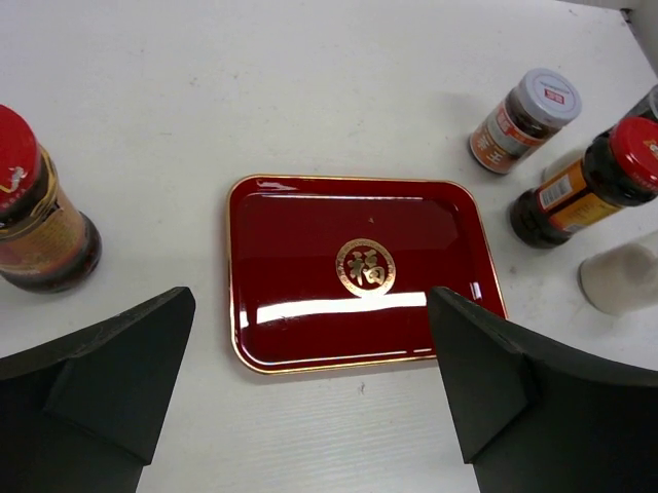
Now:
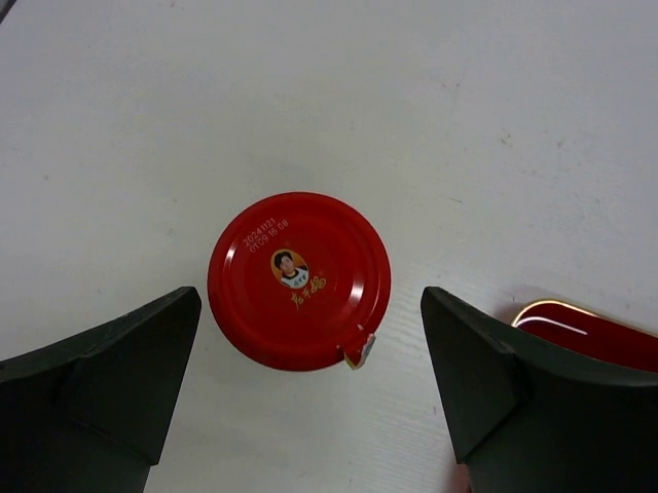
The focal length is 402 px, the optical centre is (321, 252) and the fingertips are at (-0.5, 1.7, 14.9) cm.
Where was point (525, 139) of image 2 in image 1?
[209, 78]
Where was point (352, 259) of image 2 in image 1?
out of view
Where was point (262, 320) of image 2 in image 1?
out of view
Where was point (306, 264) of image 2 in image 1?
out of view
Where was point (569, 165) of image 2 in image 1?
[247, 89]
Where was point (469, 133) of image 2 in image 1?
[162, 83]
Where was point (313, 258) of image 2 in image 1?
out of view
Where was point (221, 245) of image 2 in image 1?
out of view
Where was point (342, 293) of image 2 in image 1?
out of view
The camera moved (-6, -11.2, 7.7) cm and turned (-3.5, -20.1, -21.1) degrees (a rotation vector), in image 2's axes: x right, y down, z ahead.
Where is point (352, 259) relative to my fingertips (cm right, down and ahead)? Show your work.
Same point in image 1: out of view, so can't triangulate
Estimated depth ~ 14.1 cm
Right of the camera = (x - centre x) * depth / focal length = (352 - 321) * 14.1 / 402 = 1.1 cm
Down from the camera = (y - centre y) * depth / focal length = (259 - 252) * 14.1 / 402 = 0.2 cm
From the fingertips = (right, down, depth) - fingertips = (1.1, 0.2, 14.1) - (-0.5, 1.7, 14.9) = (1.6, -1.5, -0.8) cm
If I closed now, would that point be between the fingertips? maybe
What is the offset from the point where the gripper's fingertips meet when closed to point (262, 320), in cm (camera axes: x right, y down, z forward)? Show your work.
Same point in image 1: out of view, so can't triangulate
Estimated depth ~ 13.5 cm
Right of the camera = (x - centre x) * depth / focal length = (262 - 321) * 13.5 / 402 = -2.0 cm
Down from the camera = (y - centre y) * depth / focal length = (320 - 252) * 13.5 / 402 = 2.3 cm
From the fingertips = (right, down, depth) - fingertips = (-2.0, 2.3, 13.5) - (-0.5, 1.7, 14.9) = (-1.5, 0.6, -1.4) cm
If I closed now, would that point be between the fingertips? yes
